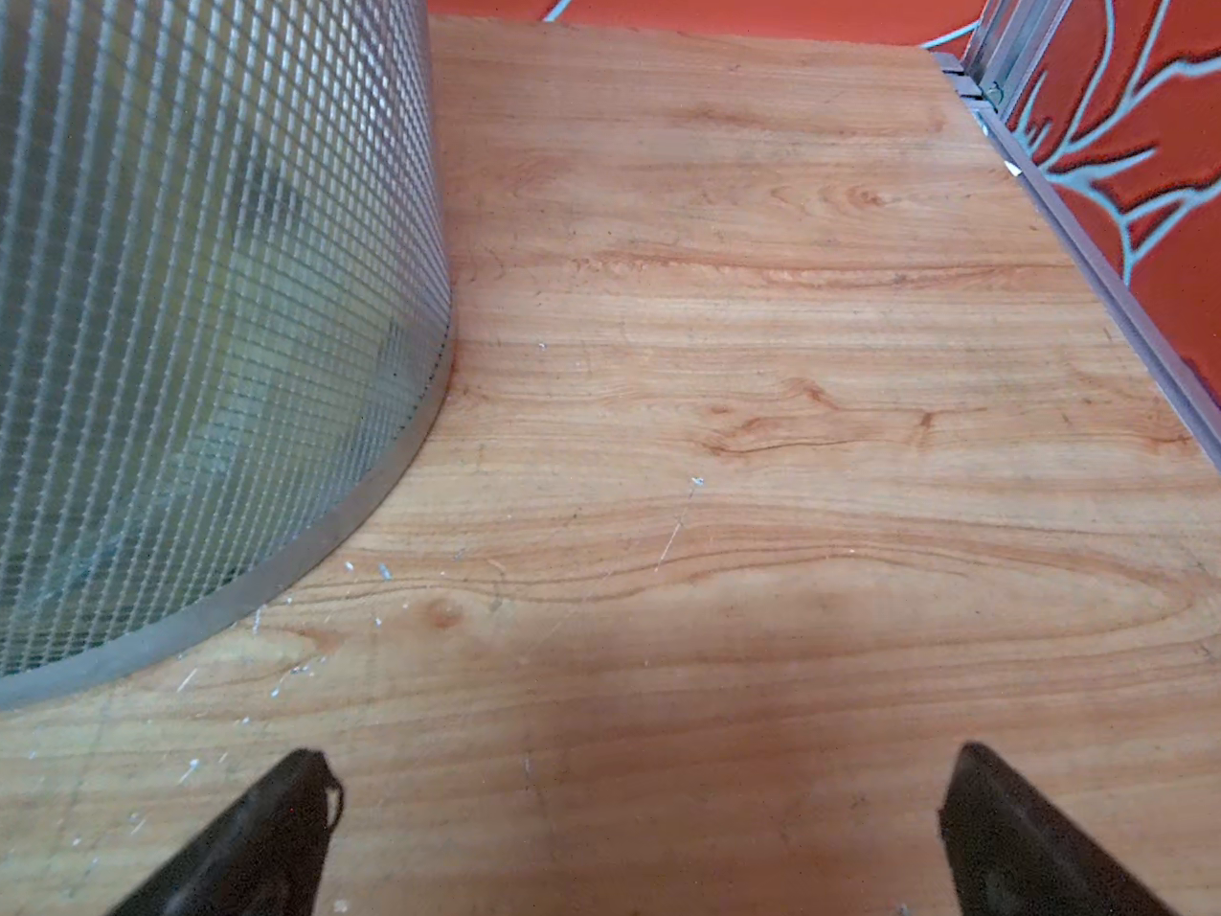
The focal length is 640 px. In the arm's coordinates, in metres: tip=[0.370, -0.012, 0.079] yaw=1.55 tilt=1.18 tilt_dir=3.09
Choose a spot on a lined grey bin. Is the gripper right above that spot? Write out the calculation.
Lined grey bin: at (93, 291)
Going straight down, the gripper lands at: (620, 859)
Error right in the picture ≈ -0.088 m
Error up in the picture ≈ 0.053 m
Picture right, in the arm's axes = (cos(yaw), sin(yaw)) = (cos(1.55), sin(1.55)) = (0.021, 1.000)
Picture up, in the arm's axes = (-sin(yaw), cos(yaw)) = (-1.000, 0.021)
Move = error right · picture right + error up · picture up = -0.088 · (0.021, 1.000) + 0.053 · (-1.000, 0.021) = (-0.055, -0.087) m
Goal = tip + move = (0.370, -0.012) + (-0.055, -0.087) = (0.315, -0.099) m
Length of the move = √((-0.055)² + (-0.087)²) = 0.103 m
Lined up (within 0.02 m)? 0.103 ≥ 0.02, so no
